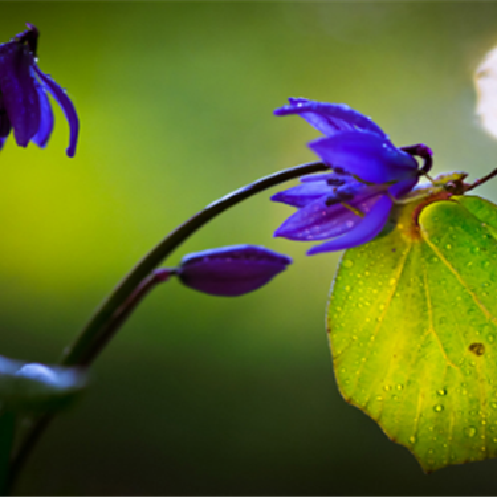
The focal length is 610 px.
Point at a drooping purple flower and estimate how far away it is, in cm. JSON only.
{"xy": [349, 179], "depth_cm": 7.0}
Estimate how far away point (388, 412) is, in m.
0.08
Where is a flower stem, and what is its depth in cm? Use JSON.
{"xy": [139, 289], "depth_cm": 7.9}
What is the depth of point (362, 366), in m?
0.08
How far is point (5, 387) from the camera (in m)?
0.06
